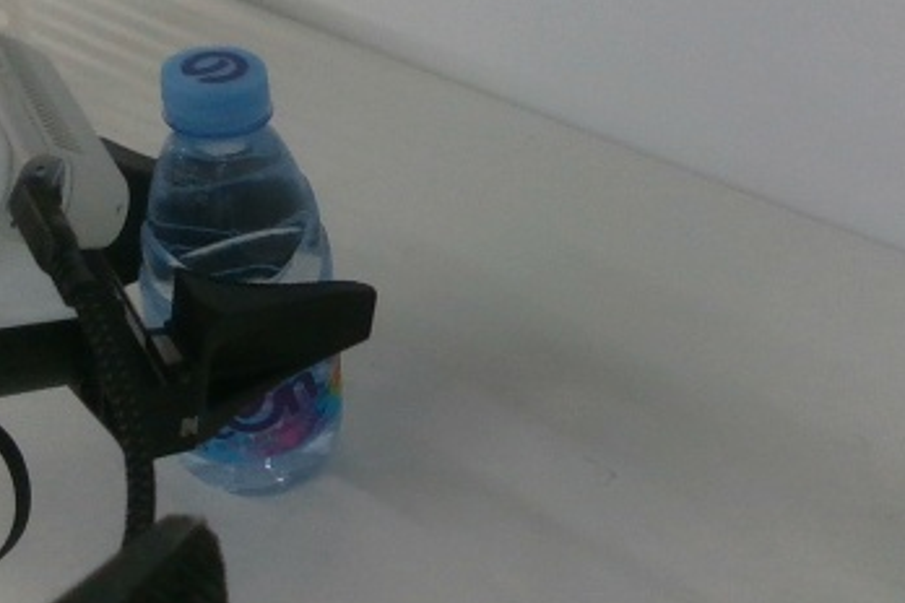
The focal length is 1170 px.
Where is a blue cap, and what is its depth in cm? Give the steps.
Position in the image: (217, 94)
Edge pixels: (162, 92), (269, 92)
Size in pixels = 269 - 162 = 107 px
True size ≈ 3.1 cm
Distance from the camera = focal length · true size / size in pixels = 1170 · 3.1 / 107 = 33.9 cm
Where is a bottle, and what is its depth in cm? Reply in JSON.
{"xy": [235, 227], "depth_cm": 36.3}
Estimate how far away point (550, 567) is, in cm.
42.0
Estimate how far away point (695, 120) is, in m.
0.624
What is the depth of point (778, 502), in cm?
44.7
